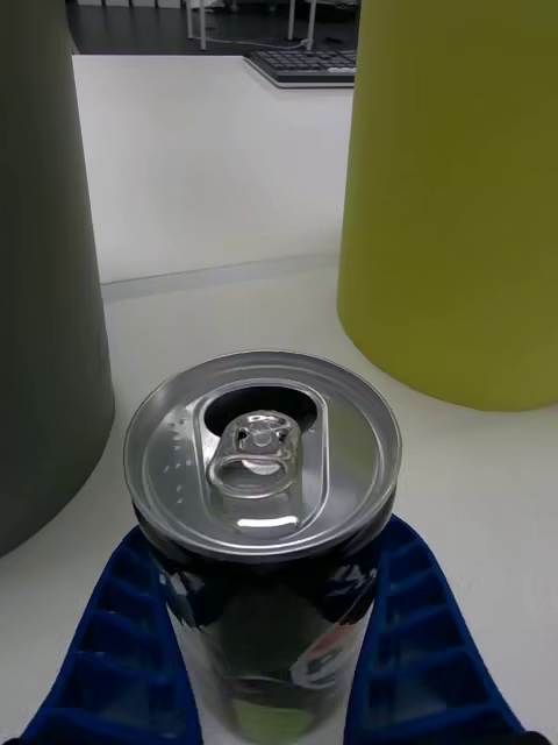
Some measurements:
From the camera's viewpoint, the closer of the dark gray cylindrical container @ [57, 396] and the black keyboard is the dark gray cylindrical container.
